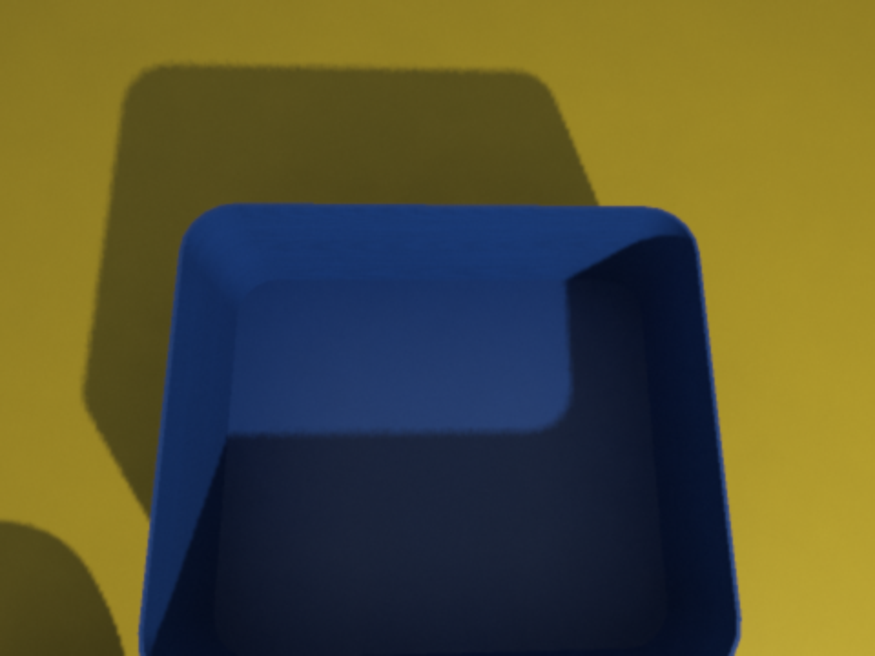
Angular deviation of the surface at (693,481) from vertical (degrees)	0
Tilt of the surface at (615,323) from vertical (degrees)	90
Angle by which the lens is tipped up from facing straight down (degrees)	17
